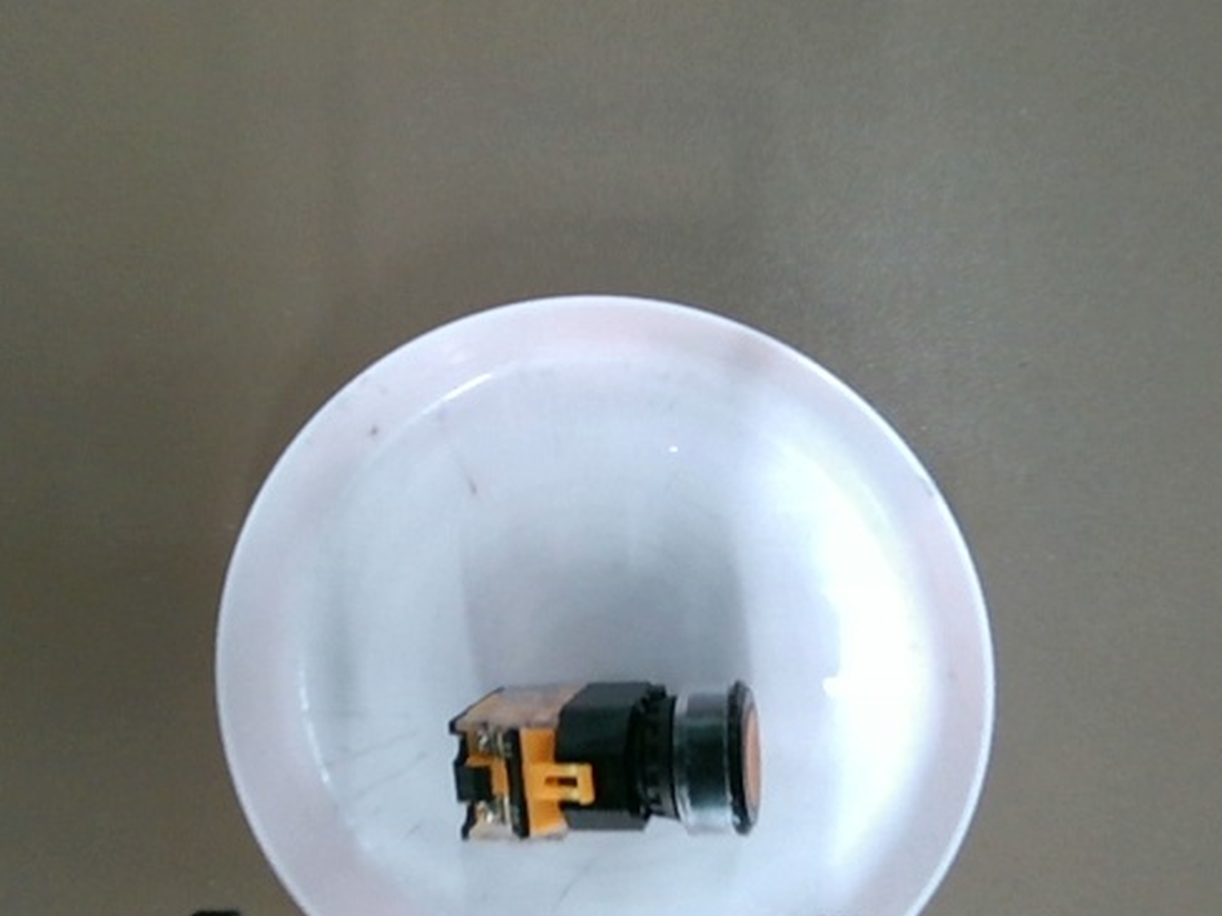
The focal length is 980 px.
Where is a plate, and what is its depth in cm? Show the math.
Location: (573, 485)
Edge pixels: (217, 677), (992, 677)
Apparent size = 992 - 217 = 775 px
Actual size ≈ 18.6 cm
Depth = focal length · actual size / apparent size = 980 · 18.6 / 775 = 23.5 cm
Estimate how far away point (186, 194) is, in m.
0.242
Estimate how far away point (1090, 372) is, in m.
0.225
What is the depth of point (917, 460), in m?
0.215
